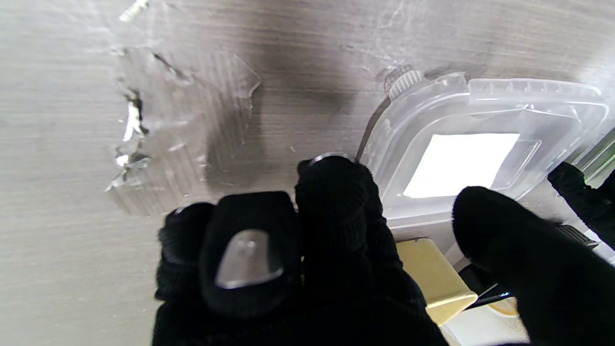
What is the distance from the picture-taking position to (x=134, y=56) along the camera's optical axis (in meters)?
0.08

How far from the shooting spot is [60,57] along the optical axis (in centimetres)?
7.7

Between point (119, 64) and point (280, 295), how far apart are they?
87 mm

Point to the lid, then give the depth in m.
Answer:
(481, 144), 0.172 m

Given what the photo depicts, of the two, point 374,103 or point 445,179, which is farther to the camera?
point 445,179

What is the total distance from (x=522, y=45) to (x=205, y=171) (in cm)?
16.3

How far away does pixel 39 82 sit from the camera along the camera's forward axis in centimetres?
8.0

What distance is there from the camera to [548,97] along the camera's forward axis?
158 millimetres

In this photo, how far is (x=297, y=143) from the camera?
4.98 inches

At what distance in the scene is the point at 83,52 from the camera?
78mm

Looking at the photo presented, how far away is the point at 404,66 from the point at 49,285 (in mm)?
222

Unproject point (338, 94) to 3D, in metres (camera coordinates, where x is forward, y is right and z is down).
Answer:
(0.115, 0.011, -0.033)

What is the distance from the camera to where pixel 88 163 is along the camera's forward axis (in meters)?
0.10

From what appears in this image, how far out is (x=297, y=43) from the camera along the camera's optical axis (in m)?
0.10

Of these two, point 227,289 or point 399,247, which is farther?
point 399,247

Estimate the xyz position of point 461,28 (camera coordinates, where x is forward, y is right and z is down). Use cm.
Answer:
(11.0, 6.2, -6.0)

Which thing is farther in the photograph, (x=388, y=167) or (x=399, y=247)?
(x=399, y=247)

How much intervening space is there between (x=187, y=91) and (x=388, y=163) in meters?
0.11
